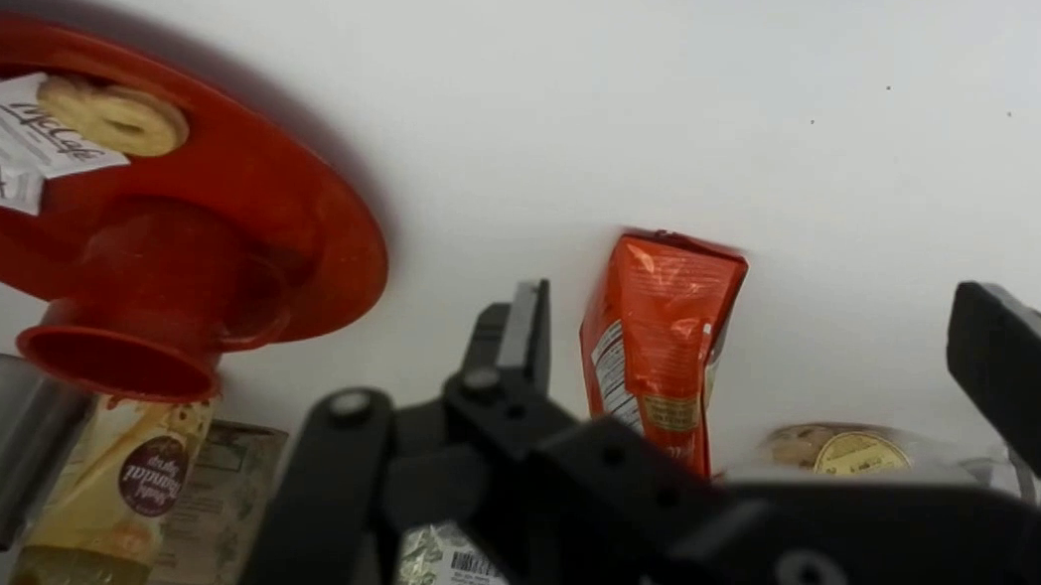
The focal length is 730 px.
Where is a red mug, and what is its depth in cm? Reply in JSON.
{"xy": [173, 300], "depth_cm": 35.5}
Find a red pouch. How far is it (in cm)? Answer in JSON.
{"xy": [659, 308], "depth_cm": 36.2}
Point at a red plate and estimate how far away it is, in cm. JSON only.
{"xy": [243, 171], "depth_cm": 35.7}
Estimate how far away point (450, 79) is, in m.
0.31
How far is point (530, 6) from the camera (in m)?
0.28
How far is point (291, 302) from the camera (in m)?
0.43
